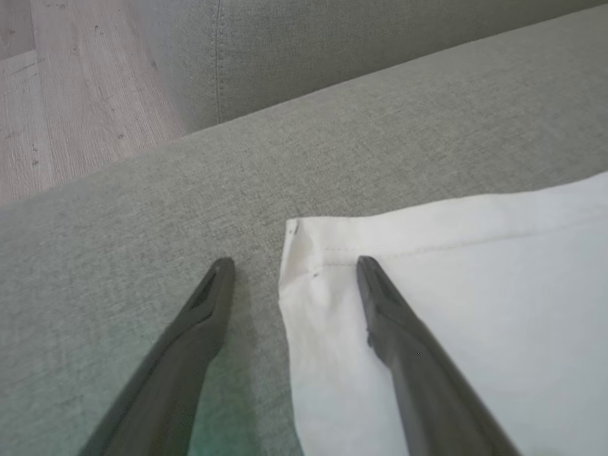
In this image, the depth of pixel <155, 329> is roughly 9.7 centimeters.
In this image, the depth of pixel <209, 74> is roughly 28.0 centimeters.
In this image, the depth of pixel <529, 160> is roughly 12.6 centimeters.
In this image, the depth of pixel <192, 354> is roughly 6.9 centimeters.
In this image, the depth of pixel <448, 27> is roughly 31.3 centimeters.
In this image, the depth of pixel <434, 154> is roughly 13.0 centimeters.
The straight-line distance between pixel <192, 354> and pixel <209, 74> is 27.6 centimeters.
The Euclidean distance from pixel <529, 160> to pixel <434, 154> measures 3.7 centimeters.
